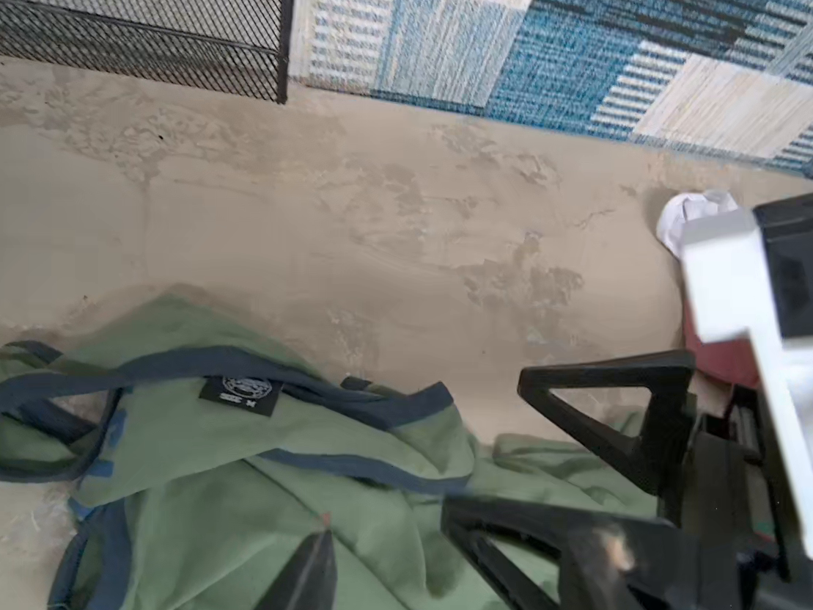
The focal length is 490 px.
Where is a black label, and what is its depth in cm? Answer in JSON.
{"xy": [251, 396], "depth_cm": 27.8}
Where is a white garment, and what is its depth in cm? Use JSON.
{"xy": [705, 200], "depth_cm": 56.4}
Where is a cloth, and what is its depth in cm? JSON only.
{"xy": [207, 484], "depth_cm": 27.3}
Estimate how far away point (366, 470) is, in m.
0.292
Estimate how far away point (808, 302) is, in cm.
12.8
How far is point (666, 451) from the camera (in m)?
0.226
